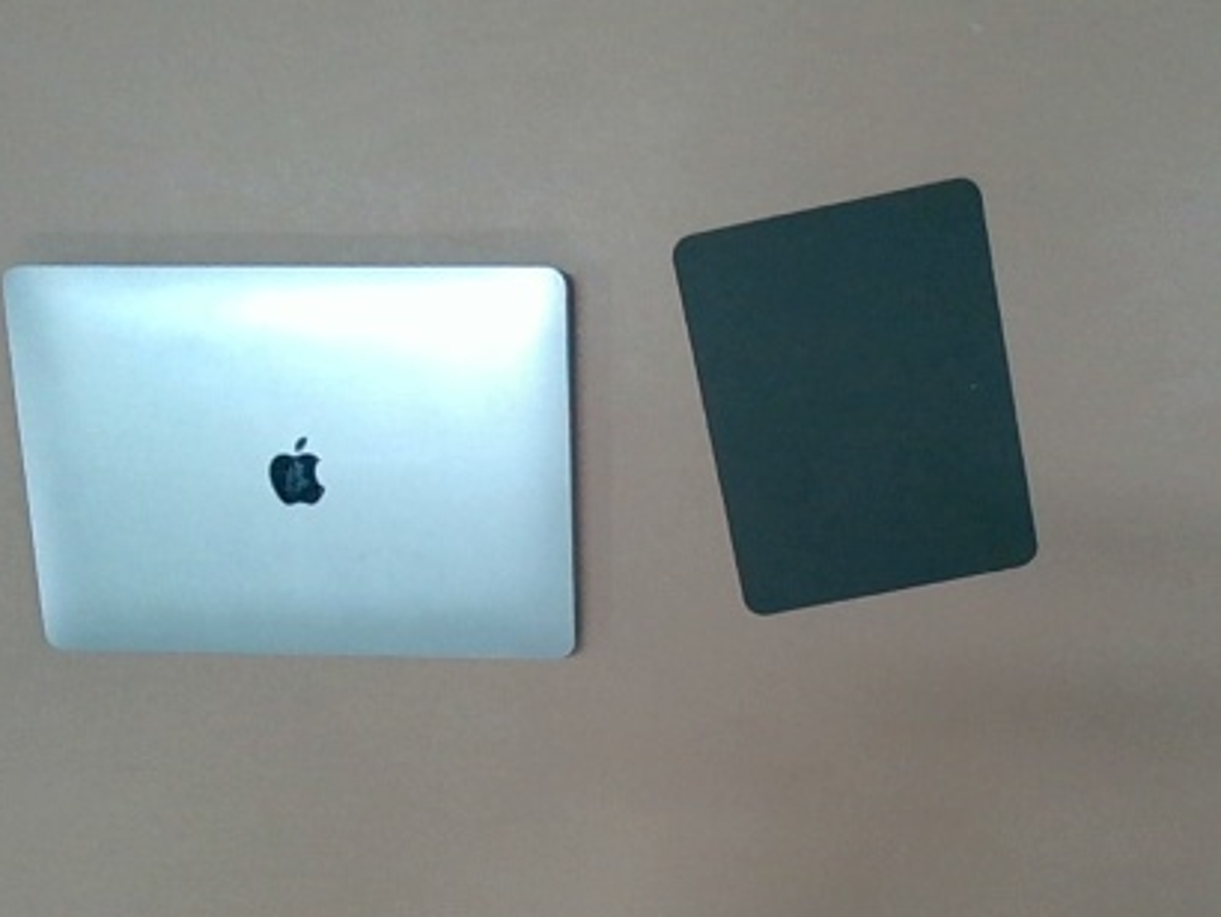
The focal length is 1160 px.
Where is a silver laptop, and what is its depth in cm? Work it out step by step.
Position in the image: (287, 459)
Edges: (24, 460), (569, 463)
Size in pixels = sqrt((569 - 24)^2 + (463 - 460)^2) = 545 px
Real size: about 30.3 cm
Distance = focal length * real size / size in pixels = 1160 * 30.3 / 545 = 64.5 cm
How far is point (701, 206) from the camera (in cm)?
60.1
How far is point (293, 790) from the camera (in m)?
0.670
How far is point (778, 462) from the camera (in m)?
0.626
